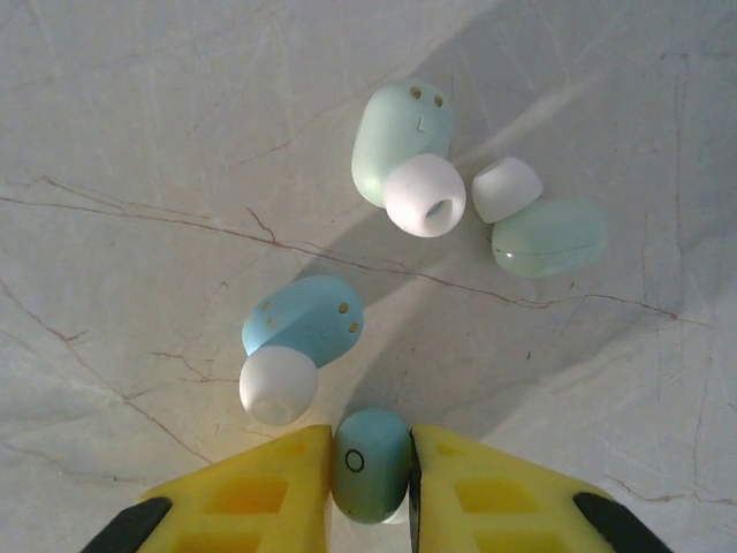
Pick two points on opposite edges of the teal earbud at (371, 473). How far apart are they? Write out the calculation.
Actual size ≈ 2.1 cm
Edges: (371, 408), (371, 523)
Size in pixels = 523 - 408 = 115 px
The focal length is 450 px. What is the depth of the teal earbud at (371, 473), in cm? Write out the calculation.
Distance = focal length · actual size / size in pixels = 450 · 2.1 / 115 = 8.2 cm
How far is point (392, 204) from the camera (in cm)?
6.8
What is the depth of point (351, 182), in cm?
8.3
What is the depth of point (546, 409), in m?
0.107
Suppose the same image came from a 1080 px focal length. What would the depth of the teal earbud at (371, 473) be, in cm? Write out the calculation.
Distance = focal length · actual size / size in pixels = 1080 · 2.1 / 115 = 19.7 cm
